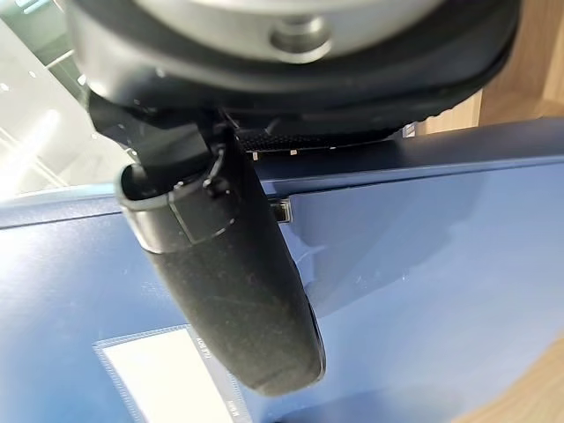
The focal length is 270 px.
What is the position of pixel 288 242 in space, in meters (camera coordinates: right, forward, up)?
(0.003, 0.108, -0.009)

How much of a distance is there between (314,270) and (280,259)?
4.6 cm

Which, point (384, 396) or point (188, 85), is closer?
point (188, 85)

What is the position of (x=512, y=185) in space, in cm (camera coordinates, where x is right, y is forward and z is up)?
(9.4, 11.0, 1.4)

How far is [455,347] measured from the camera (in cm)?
15.9

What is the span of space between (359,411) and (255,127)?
7.84 inches

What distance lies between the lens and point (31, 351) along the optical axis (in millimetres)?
130

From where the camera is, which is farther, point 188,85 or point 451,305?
point 451,305

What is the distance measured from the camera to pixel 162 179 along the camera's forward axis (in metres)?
0.061

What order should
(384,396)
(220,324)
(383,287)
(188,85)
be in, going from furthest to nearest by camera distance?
(384,396), (383,287), (220,324), (188,85)

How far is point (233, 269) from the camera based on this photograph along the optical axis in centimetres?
6.7

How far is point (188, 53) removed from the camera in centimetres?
4.6

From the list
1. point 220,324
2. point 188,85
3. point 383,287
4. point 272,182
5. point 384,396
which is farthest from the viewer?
point 384,396

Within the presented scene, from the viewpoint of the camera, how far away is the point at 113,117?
5.5 cm

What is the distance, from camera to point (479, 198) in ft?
0.362

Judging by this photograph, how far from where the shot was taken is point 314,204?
103 mm

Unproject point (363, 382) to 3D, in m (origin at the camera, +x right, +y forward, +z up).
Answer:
(0.050, 0.165, -0.100)

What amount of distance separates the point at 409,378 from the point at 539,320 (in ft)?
0.263

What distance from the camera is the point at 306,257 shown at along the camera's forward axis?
113mm

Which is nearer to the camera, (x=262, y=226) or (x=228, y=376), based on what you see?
(x=262, y=226)

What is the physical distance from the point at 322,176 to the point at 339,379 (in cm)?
12.8
